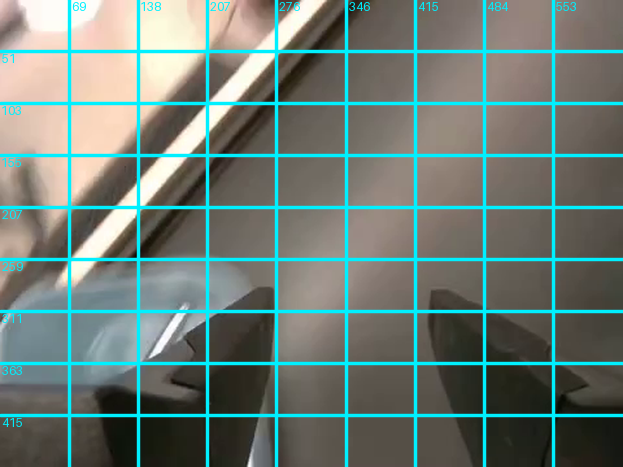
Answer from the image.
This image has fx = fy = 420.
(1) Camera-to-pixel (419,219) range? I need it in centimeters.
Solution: Around 32.7 centimeters.
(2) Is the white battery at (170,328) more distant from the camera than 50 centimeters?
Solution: Nope.
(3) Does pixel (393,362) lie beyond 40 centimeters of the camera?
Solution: Nope.
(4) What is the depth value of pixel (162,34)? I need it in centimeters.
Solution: Around 41.5 centimeters.
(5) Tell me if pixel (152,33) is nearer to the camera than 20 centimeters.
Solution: Nope.
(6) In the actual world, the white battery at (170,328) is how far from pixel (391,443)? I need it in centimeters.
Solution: Around 17.9 centimeters.
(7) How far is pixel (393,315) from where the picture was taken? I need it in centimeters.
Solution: Around 30.9 centimeters.
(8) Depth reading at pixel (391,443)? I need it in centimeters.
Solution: Around 28.9 centimeters.
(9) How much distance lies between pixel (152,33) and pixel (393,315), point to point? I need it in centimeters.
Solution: Around 35.6 centimeters.
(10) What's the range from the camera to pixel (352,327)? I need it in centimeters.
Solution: Around 30.9 centimeters.
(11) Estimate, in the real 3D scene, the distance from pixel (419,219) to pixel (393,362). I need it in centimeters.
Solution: Around 11.0 centimeters.
